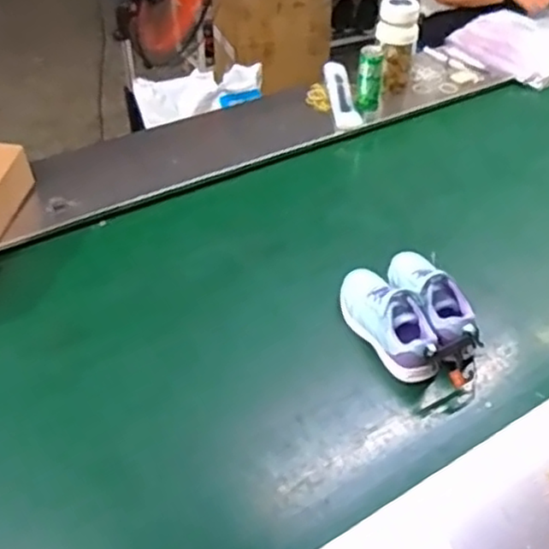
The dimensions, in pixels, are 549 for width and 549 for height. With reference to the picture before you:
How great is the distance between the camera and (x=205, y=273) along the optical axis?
1187mm

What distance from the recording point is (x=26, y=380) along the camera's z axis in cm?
103.0

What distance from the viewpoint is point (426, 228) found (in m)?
1.30

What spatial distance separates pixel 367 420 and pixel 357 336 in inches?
6.56

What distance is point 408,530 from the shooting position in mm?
803

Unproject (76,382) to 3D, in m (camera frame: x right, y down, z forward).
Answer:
(-0.292, 0.160, 1.029)

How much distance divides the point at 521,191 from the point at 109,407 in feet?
2.77

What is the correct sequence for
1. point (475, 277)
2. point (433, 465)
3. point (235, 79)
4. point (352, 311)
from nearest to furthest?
point (433, 465), point (352, 311), point (475, 277), point (235, 79)

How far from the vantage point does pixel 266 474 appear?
0.91 m

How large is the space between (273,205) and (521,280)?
49.2cm

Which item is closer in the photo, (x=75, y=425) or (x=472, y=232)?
(x=75, y=425)

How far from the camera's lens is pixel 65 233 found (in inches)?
51.13

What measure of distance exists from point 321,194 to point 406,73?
478mm

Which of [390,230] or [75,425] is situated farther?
[390,230]

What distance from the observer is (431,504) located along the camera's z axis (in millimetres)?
826

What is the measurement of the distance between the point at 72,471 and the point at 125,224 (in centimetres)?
53.3

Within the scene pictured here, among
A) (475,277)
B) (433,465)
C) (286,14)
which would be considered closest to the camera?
(433,465)

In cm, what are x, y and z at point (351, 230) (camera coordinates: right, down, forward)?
(15.0, -8.5, 131.2)

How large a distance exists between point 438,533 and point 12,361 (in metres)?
0.66

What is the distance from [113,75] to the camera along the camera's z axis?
2.78m

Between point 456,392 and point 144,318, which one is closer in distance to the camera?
point 456,392

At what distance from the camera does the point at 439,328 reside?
3.343 feet

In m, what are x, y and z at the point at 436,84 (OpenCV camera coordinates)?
(0.404, -0.474, 1.682)
